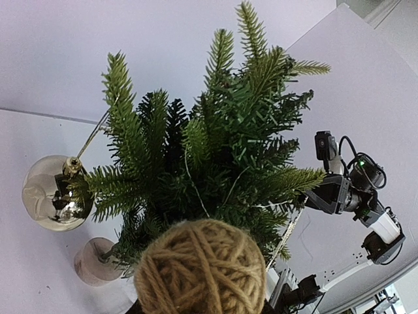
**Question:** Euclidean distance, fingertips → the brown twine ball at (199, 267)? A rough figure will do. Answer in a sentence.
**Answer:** The gap between the jaw tips and the brown twine ball at (199, 267) is about 4 cm.

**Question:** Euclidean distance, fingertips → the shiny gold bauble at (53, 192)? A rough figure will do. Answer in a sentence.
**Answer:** The gap between the jaw tips and the shiny gold bauble at (53, 192) is about 11 cm.

